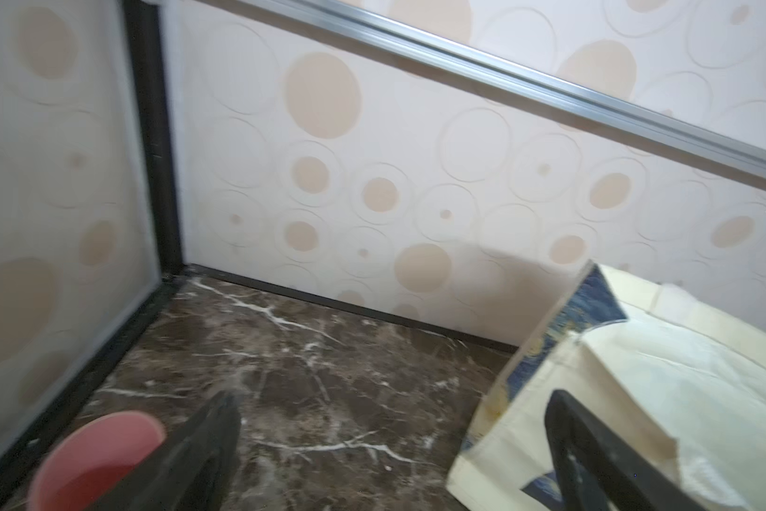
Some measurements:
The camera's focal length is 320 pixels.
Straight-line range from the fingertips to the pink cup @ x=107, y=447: 0.331 m.
